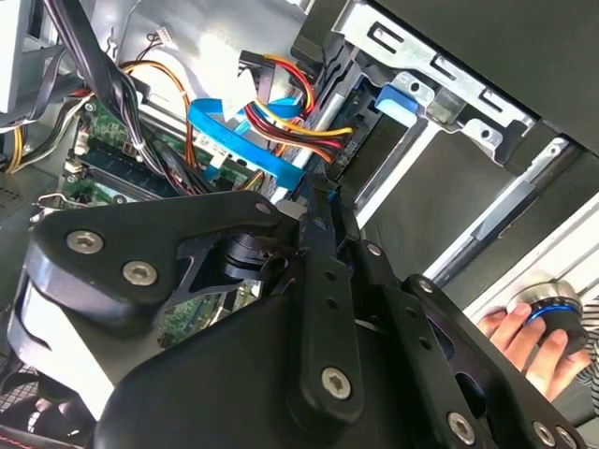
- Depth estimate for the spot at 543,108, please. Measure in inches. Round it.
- Approximately 5 inches.
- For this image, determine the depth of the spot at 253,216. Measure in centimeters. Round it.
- Approximately 11 centimeters.
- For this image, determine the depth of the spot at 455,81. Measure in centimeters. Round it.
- Approximately 13 centimeters.
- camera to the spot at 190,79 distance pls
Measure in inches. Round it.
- Approximately 11 inches.
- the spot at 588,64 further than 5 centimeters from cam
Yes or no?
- Yes.
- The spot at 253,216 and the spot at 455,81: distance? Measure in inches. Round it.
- Approximately 3 inches.
